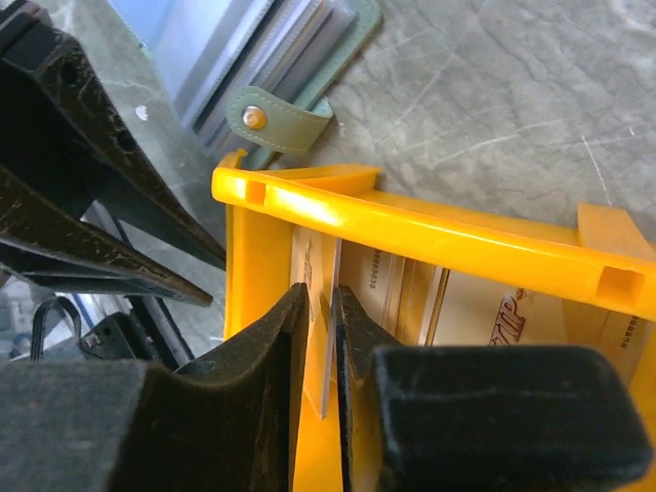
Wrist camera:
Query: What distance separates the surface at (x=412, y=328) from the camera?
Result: 16.7 centimeters
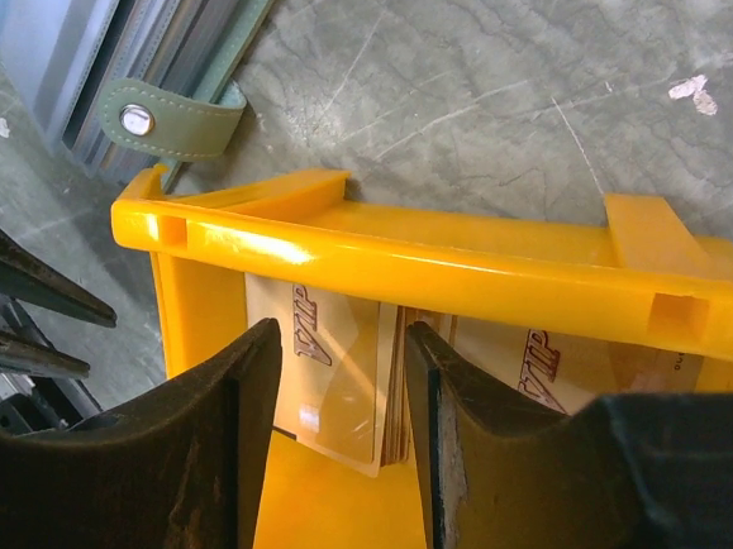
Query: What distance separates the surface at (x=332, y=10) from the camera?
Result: 15.0 centimeters
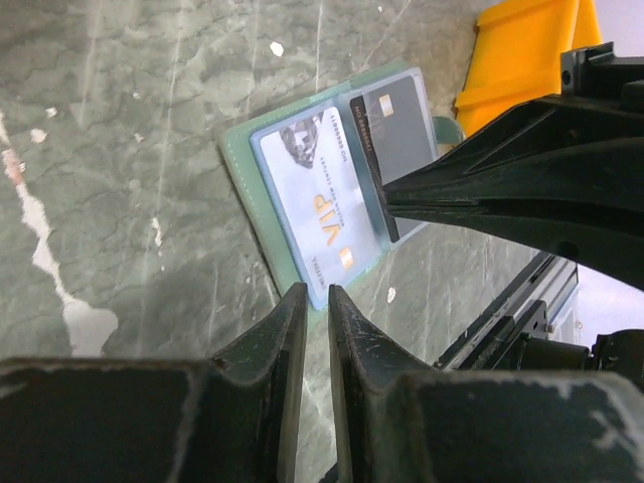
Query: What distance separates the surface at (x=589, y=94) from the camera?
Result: 16.1 centimeters
